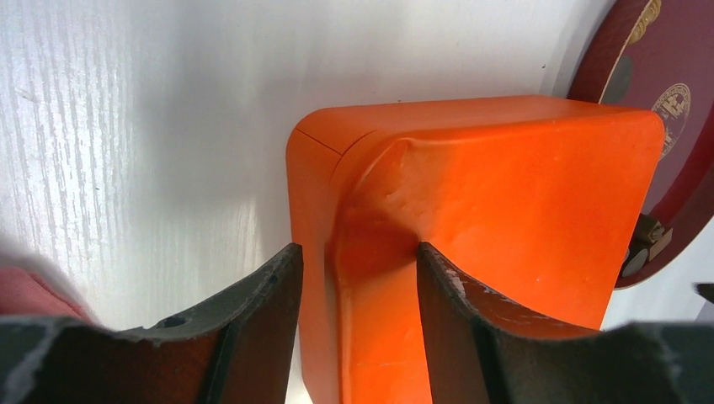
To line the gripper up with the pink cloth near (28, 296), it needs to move 12.1 cm left.
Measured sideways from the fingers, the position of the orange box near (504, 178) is 6.0 cm right.
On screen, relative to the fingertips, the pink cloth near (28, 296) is lower.
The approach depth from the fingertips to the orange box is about 2.1 cm.
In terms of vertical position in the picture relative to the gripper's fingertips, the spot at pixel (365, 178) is further up.
